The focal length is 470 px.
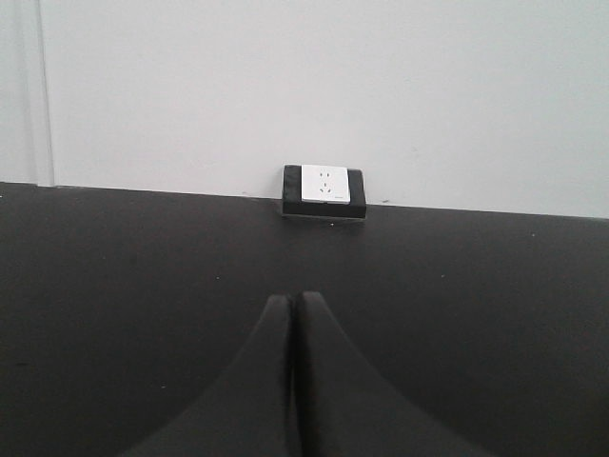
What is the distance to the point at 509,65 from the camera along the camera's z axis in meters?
0.84

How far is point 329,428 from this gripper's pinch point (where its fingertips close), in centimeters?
5.7

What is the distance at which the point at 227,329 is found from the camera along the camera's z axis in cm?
47.1

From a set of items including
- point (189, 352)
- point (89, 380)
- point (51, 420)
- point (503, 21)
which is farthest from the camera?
point (503, 21)

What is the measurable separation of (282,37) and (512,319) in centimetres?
56.6

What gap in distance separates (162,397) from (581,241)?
0.73m

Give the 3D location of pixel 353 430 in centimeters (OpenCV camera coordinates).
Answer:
(0.8, 3.0, 6.2)

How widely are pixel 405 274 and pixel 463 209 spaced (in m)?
0.36

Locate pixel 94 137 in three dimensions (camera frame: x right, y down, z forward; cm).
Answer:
(-35.9, -12.6, 85.0)

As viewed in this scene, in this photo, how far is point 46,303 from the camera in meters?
0.49

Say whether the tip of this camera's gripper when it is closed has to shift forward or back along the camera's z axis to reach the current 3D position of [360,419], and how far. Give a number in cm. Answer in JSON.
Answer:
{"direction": "back", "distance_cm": 5.5}

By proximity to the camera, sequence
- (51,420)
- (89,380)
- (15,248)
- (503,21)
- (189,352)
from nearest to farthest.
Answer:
(51,420) → (89,380) → (189,352) → (15,248) → (503,21)

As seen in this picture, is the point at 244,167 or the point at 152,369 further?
the point at 244,167

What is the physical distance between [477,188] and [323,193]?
31.7 centimetres

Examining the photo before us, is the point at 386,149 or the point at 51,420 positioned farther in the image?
the point at 386,149

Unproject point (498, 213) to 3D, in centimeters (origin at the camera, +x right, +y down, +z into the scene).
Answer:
(39.6, 1.2, 91.6)

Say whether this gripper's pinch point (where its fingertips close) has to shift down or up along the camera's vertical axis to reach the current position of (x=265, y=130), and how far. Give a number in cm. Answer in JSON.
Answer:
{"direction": "up", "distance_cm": 17.1}

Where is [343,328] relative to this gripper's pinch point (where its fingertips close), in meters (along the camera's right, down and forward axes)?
(0.051, 0.096, 0.368)

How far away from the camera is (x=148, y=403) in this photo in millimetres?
368

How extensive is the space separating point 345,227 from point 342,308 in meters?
0.27

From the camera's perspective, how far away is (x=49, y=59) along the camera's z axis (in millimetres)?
806

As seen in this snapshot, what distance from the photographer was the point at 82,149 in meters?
0.86

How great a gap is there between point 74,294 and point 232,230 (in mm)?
259

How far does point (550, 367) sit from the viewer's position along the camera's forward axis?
45.3 cm

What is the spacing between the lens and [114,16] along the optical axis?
786 millimetres

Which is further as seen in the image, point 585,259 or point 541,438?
point 585,259

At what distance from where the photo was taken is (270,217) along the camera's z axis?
79.0cm
